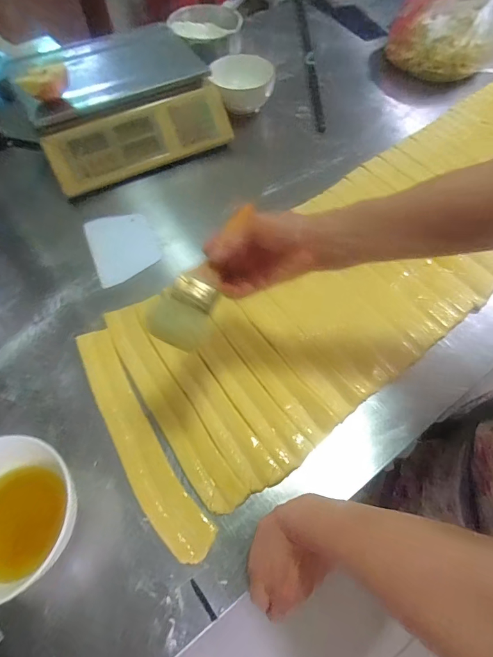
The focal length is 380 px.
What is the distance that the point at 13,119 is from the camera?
84.1cm

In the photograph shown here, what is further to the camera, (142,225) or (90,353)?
(142,225)

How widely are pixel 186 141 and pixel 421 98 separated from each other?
54.1cm

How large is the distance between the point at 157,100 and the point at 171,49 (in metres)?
0.166

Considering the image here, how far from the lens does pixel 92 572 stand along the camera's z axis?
1.330 ft

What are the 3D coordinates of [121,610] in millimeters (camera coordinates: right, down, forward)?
(-125, 284, 388)

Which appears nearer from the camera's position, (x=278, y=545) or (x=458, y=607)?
(x=458, y=607)

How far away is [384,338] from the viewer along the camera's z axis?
0.533m

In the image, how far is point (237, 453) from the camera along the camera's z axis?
1.504ft

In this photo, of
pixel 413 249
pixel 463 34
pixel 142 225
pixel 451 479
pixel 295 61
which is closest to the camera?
pixel 413 249

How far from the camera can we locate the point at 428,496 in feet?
1.616

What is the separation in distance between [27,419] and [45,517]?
0.427ft

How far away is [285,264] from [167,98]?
50.3cm

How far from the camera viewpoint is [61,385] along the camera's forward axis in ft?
1.704

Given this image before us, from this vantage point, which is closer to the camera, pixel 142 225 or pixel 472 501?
pixel 472 501

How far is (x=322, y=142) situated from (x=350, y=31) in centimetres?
47.9

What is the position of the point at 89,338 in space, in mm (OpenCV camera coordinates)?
(-224, 14, 550)

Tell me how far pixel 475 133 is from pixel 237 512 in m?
0.846

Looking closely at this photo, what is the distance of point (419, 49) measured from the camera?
84.6 centimetres

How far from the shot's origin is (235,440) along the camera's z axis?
1.531 feet

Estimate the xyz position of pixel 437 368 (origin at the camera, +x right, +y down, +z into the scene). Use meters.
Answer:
(0.254, 0.053, 0.512)

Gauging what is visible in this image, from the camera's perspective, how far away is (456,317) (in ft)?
1.790

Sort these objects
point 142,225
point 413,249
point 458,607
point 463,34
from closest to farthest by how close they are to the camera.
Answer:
1. point 458,607
2. point 413,249
3. point 142,225
4. point 463,34
